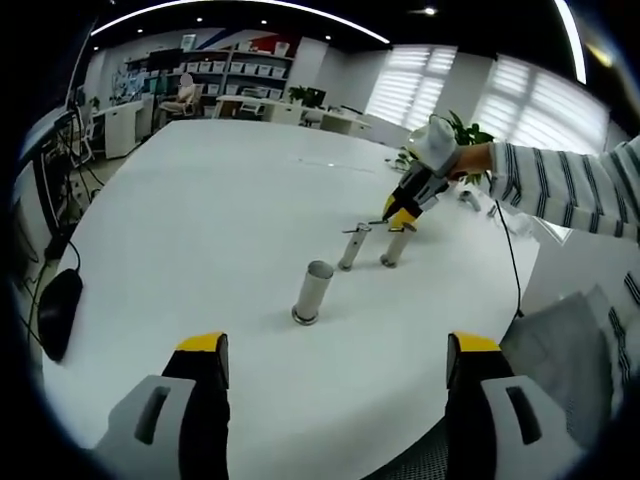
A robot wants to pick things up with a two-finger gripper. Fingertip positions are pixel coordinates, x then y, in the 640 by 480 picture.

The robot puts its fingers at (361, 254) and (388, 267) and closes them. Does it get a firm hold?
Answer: No

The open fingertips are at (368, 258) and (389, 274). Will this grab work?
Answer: No

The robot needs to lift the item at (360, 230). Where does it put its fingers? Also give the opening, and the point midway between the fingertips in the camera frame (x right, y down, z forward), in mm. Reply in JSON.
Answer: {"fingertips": [[340, 240], [367, 253]], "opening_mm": 35, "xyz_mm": [23, 3, 246]}

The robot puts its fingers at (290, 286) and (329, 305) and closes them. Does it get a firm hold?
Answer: Yes

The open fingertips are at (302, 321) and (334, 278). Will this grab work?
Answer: Yes

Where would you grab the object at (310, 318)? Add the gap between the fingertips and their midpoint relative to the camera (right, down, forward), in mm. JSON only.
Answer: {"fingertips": [[295, 273], [331, 313]], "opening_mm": 49, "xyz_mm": [-19, 41, 175]}

